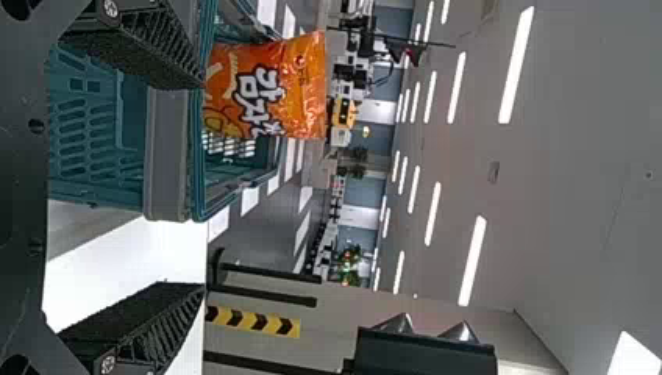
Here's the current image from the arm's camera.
When the surface at 270,185 and the orange bag at 274,89 are compared by camera distance, the farther is the surface at 270,185.
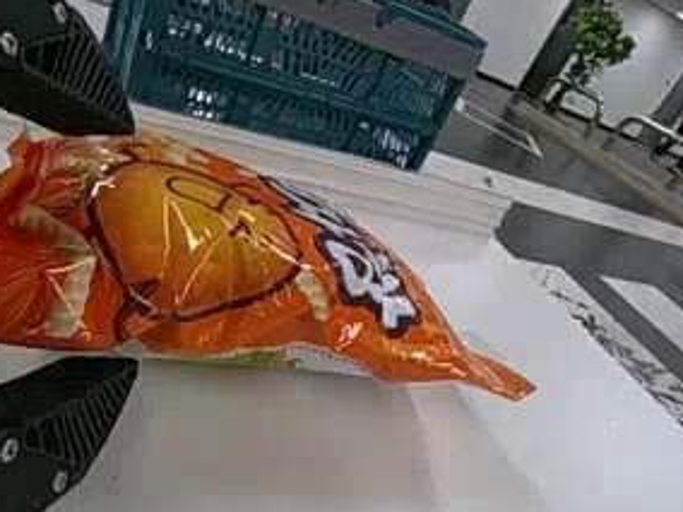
When the bag at 217,265 and the surface at 607,174 are compared by camera distance, the farther is the surface at 607,174.
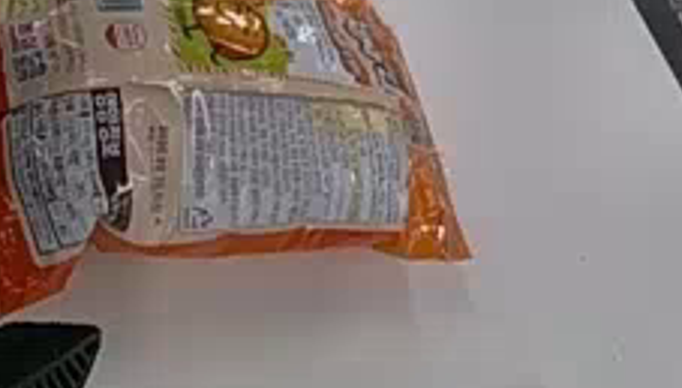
When the surface at 401,332 and the surface at 614,181 are compared by camera distance, the farther is the surface at 614,181.
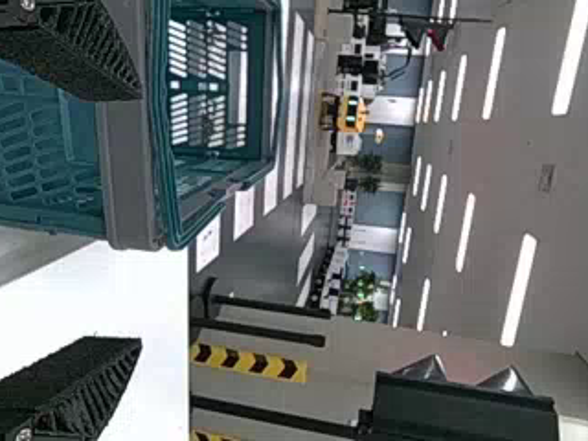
When the surface at 557,384 and the crate at 127,173 are compared by camera distance, the farther is the surface at 557,384.
